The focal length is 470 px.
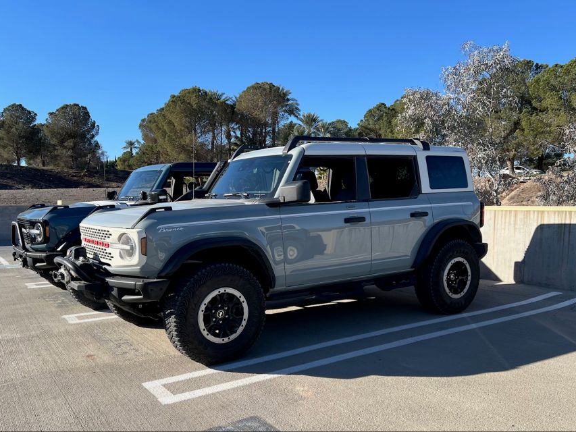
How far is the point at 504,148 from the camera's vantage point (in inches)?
800

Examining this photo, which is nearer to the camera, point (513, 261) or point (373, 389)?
point (373, 389)

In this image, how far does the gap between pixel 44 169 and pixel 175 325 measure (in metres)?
43.8

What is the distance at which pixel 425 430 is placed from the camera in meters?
3.16

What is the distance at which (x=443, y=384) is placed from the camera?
3.88 metres

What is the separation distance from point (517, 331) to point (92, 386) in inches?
176

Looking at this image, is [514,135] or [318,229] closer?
[318,229]

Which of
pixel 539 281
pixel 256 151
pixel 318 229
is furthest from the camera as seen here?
pixel 539 281

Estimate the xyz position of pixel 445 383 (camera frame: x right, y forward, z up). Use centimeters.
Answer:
(131, 389, -139)

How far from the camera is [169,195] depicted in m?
8.75

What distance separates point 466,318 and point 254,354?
2.84 metres

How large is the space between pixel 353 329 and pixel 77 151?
49.3 metres

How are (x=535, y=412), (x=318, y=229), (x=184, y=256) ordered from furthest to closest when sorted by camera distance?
(x=318, y=229) > (x=184, y=256) > (x=535, y=412)

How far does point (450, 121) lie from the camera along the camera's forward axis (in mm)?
16639

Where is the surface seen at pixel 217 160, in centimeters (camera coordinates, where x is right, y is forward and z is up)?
(-511, 3363, 401)

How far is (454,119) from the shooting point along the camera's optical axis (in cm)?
1678

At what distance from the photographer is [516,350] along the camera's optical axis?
466 cm

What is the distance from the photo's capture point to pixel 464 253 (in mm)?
6161

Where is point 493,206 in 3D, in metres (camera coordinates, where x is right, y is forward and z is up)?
(3.82, 8.69, 0.17)

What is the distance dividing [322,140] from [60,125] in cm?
4888

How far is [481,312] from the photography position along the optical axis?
6.20m

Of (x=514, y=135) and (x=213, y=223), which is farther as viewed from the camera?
(x=514, y=135)

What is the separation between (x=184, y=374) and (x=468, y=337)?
9.98ft
